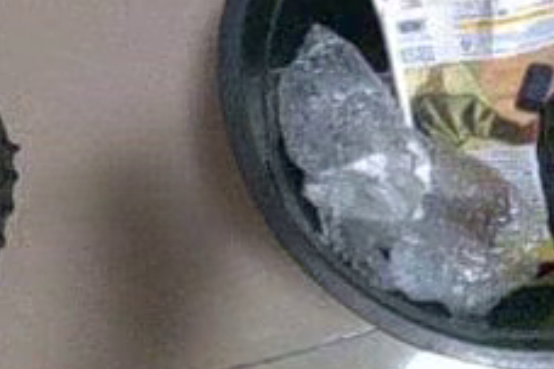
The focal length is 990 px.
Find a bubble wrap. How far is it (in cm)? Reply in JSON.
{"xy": [426, 222], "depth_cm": 52.4}
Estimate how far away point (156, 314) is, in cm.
66.0
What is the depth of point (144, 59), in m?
0.703
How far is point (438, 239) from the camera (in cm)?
52.4
